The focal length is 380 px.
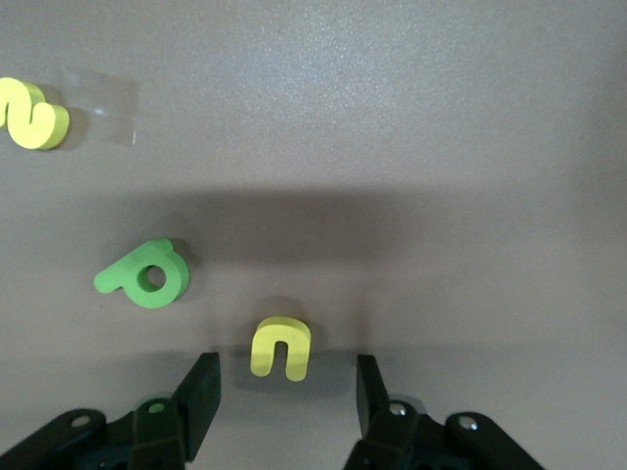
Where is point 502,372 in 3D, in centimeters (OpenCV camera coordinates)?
(7.8, 5.7, 15.7)

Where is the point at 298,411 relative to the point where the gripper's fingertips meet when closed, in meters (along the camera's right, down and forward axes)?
(0.003, 0.017, 0.000)

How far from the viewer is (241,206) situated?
0.479 ft

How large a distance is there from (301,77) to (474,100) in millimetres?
63

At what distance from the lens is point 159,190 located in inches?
5.73

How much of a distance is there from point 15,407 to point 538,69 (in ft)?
0.84

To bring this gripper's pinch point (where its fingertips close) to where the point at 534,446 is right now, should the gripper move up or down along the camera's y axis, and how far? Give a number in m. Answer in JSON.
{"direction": "down", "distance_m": 0.032}

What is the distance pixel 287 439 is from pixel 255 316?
6.0 cm

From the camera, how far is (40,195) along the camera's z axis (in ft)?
0.48

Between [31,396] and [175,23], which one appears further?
[31,396]

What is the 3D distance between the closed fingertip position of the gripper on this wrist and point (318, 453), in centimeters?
4.0

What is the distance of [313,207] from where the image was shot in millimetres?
145

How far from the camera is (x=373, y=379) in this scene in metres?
0.13

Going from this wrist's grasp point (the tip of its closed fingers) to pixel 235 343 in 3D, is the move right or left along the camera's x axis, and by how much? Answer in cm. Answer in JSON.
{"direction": "left", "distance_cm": 2.3}

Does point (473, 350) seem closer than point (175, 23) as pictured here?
No

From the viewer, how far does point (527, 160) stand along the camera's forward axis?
0.14 m

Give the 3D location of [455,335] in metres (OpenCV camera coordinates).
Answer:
(0.057, 0.040, 0.154)

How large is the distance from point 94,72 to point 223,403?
0.14 metres

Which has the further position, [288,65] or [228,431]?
[228,431]

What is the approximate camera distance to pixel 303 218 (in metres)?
0.15

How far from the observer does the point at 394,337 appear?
15.5 cm

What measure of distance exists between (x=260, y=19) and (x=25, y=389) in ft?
0.60

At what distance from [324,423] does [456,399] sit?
57 millimetres

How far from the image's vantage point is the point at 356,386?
6.27 inches

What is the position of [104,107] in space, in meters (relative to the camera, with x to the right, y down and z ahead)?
(-0.079, -0.048, 0.139)
